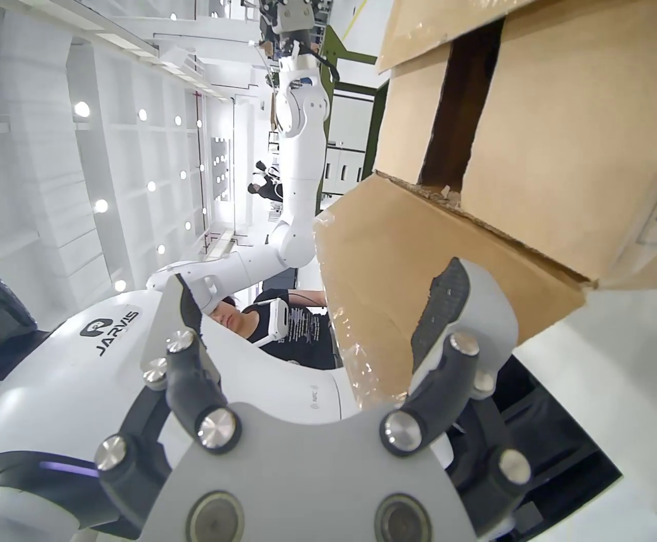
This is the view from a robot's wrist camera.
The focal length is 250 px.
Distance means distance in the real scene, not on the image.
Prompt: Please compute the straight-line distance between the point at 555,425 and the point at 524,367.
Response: That's roughly 2.7 in.

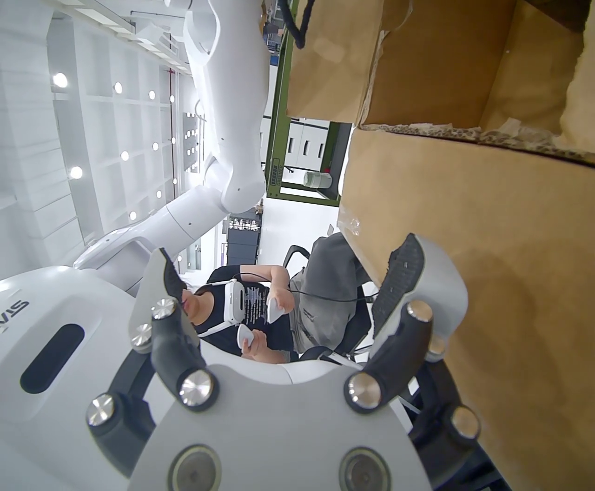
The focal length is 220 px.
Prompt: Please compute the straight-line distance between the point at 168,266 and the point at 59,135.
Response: That's roughly 189.2 in.

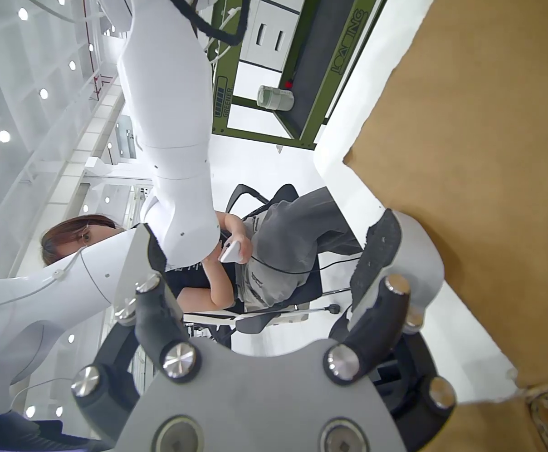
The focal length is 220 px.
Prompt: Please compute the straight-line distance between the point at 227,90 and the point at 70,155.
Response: That's roughly 214.2 in.

